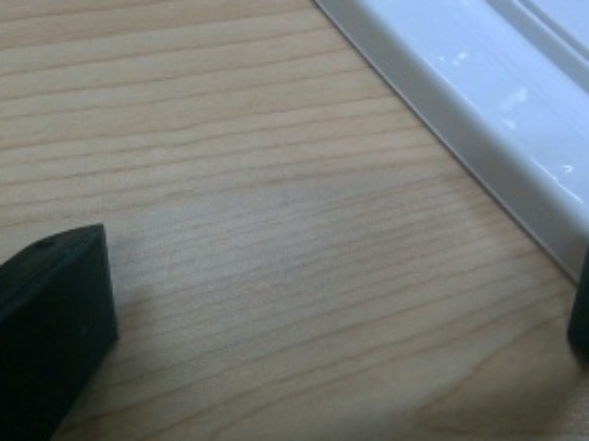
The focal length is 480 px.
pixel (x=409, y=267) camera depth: 10.4 cm
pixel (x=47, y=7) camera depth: 13.7 cm
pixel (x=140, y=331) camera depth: 9.7 cm
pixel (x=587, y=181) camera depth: 10.0 cm
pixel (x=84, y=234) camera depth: 7.6 cm
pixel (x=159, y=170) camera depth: 11.3 cm
